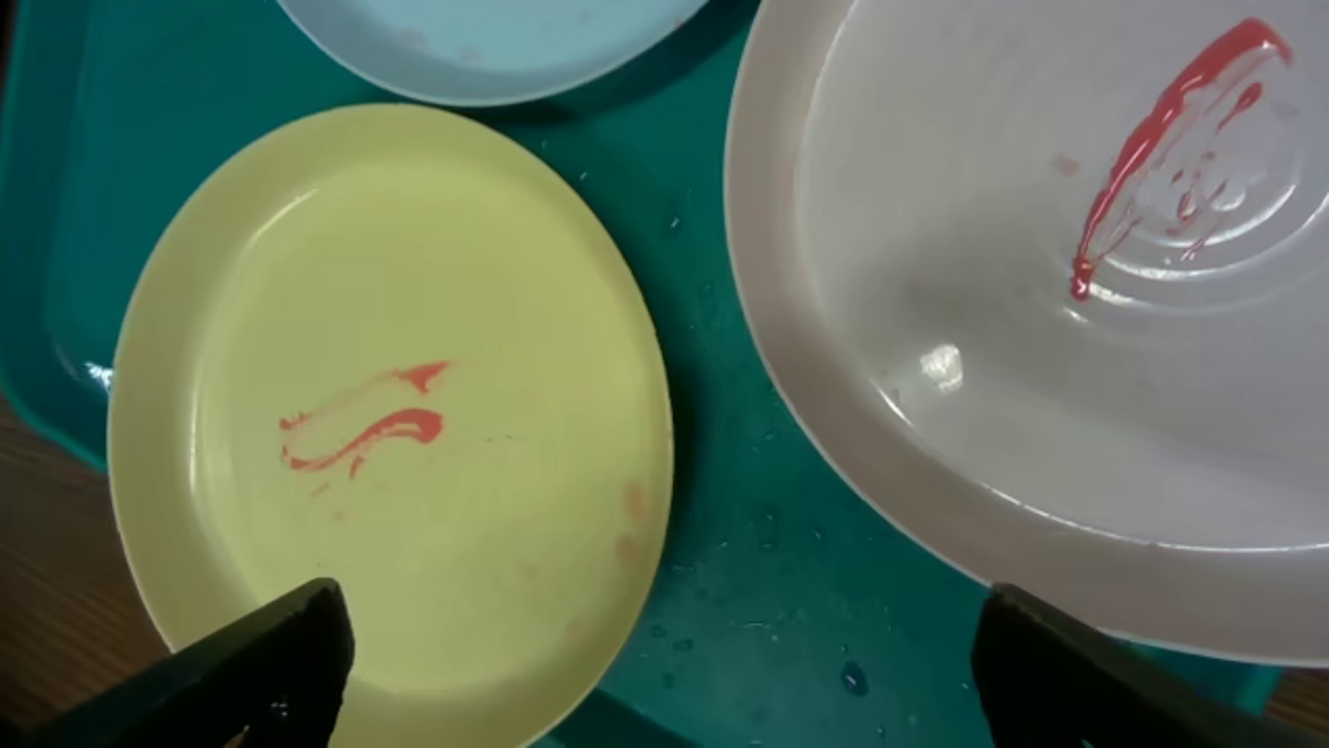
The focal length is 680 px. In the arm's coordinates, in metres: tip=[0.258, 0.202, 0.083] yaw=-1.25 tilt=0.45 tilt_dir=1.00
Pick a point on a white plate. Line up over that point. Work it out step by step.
White plate: pixel (1082, 439)
Where the gripper would land: (757, 477)
Error right in the image ~ 0.073 m
Error up in the image ~ 0.017 m
Image right, in the arm's axes = (cos(yaw), sin(yaw)) = (cos(-1.25), sin(-1.25)) = (0.315, -0.949)
Image up, in the arm's axes = (-sin(yaw), cos(yaw)) = (0.949, 0.315)
Move = error right * image right + error up * image up = 0.073 * (0.315, -0.949) + 0.017 * (0.949, 0.315) = (0.039, -0.064) m
Target = tip + move = (0.258, 0.202) + (0.039, -0.064) = (0.297, 0.138) m
Distance to move = sqrt(0.039**2 + (-0.064)**2) = 0.075 m
Already lined up (within 0.02 m)? 0.075 >= 0.02, so no
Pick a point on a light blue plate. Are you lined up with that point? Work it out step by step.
Light blue plate: pixel (459, 52)
Where the gripper would land: (757, 477)
Error right in the image ~ -0.085 m
Error up in the image ~ 0.117 m
Image right, in the arm's axes = (cos(yaw), sin(yaw)) = (cos(-1.25), sin(-1.25)) = (0.315, -0.949)
Image up, in the arm's axes = (-sin(yaw), cos(yaw)) = (0.949, 0.315)
Move = error right * image right + error up * image up = -0.085 * (0.315, -0.949) + 0.117 * (0.949, 0.315) = (0.084, 0.118) m
Target = tip + move = (0.258, 0.202) + (0.084, 0.118) = (0.342, 0.320) m
Distance to move = sqrt(0.084**2 + 0.118**2) = 0.145 m
Lined up (within 0.02 m)? 0.145 >= 0.02, so no
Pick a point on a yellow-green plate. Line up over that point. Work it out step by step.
Yellow-green plate: pixel (389, 397)
Where the gripper would land: (757, 477)
Error right in the image ~ -0.111 m
Error up in the image ~ 0.018 m
Image right, in the arm's axes = (cos(yaw), sin(yaw)) = (cos(-1.25), sin(-1.25)) = (0.315, -0.949)
Image up, in the arm's axes = (-sin(yaw), cos(yaw)) = (0.949, 0.315)
Move = error right * image right + error up * image up = -0.111 * (0.315, -0.949) + 0.018 * (0.949, 0.315) = (-0.018, 0.111) m
Target = tip + move = (0.258, 0.202) + (-0.018, 0.111) = (0.240, 0.313) m
Distance to move = sqrt((-0.018)**2 + 0.111**2) = 0.112 m
Already lined up (within 0.02 m)? 0.112 >= 0.02, so no
